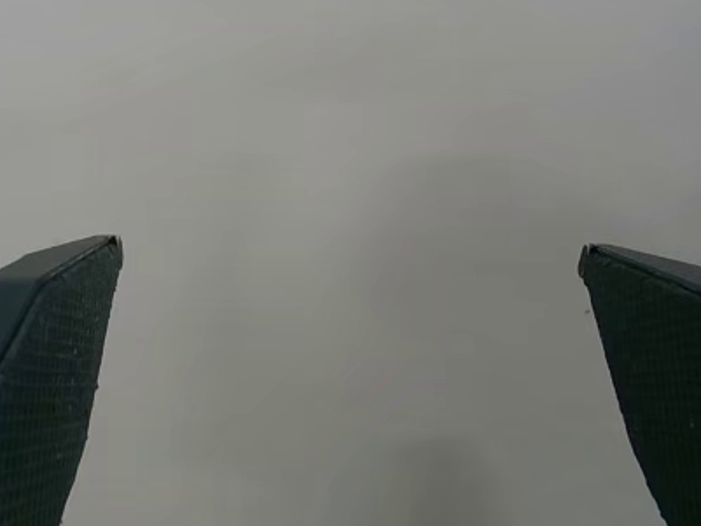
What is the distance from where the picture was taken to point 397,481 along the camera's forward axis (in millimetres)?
120

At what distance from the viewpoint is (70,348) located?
0.08 metres

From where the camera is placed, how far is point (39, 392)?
0.07 m

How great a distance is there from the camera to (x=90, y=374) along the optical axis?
0.09m

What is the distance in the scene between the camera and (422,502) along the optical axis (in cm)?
11.5

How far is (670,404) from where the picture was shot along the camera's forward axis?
0.269ft

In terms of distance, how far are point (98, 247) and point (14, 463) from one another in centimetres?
3.5

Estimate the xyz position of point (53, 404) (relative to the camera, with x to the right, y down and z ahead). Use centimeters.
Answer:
(-3.2, 1.5, 7.3)

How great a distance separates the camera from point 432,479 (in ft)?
0.39

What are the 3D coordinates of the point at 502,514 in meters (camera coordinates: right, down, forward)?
(0.022, 0.037, 0.106)

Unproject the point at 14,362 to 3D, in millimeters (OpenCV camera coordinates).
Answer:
(-32, 10, 64)

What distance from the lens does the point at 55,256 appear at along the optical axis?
0.09 m

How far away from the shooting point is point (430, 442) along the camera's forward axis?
12.3cm
